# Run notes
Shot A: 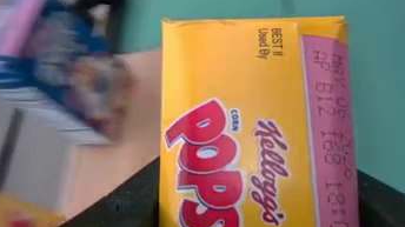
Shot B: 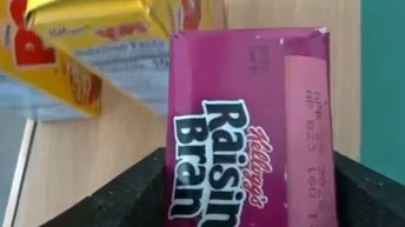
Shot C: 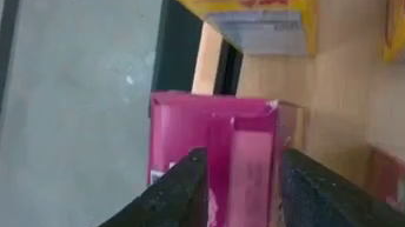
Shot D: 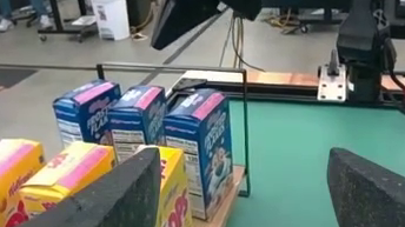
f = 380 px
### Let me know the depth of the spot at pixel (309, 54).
346.0 centimeters

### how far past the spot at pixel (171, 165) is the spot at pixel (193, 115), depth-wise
6.9 centimeters

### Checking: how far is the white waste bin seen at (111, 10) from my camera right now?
421.4 centimeters

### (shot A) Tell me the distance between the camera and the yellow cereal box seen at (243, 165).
6.9 centimeters

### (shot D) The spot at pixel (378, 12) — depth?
60.7 centimeters

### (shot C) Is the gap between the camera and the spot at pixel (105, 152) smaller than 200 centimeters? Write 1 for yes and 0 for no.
1

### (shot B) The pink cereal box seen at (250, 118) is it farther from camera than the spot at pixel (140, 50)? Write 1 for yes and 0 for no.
0

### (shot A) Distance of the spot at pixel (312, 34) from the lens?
7.7 centimeters

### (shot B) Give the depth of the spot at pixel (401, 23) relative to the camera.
25.4 centimeters

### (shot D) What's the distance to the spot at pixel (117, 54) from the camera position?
387.1 centimeters

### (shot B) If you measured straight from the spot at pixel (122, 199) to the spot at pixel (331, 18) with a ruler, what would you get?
18.6 centimeters

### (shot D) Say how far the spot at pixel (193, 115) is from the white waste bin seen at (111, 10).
414.1 centimeters

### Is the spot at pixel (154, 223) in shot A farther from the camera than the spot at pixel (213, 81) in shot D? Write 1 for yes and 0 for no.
0

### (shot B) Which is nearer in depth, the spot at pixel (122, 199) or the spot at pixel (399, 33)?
the spot at pixel (122, 199)

